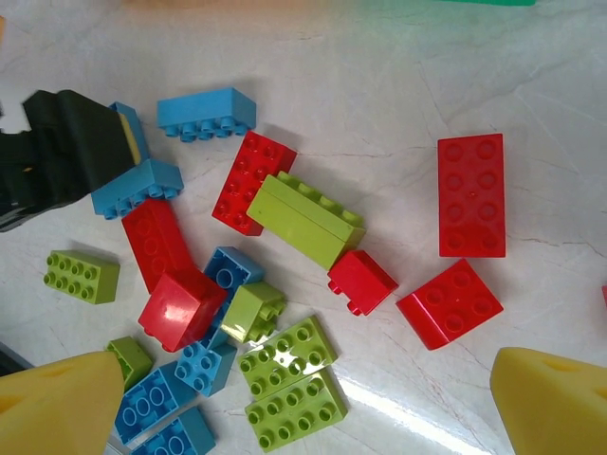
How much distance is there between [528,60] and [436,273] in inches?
5.02

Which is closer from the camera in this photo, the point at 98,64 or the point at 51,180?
the point at 51,180

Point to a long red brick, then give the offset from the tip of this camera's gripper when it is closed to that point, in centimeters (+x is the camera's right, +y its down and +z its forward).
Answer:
[471, 195], offset (8.8, -5.2, 9.9)

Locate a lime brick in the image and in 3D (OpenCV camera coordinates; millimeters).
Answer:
[305,220], at (4, -5, 215)

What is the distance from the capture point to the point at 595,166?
0.618 ft

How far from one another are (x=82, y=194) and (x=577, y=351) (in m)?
0.282

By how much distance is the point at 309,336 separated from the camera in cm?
23.1

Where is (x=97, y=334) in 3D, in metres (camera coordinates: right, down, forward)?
(-0.175, 0.091, 0.321)

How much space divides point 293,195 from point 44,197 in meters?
0.141

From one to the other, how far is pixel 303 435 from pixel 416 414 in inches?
2.82

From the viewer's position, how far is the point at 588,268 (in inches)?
7.38

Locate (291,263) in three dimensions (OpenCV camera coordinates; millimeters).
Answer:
(-5, 24, 252)

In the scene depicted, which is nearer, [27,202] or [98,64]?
[27,202]

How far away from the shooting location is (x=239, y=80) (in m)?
0.275

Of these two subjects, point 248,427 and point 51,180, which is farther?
point 248,427

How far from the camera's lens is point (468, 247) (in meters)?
0.192

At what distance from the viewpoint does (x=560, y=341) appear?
0.626 ft

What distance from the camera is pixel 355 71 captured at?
241 mm

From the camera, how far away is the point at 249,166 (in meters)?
0.246
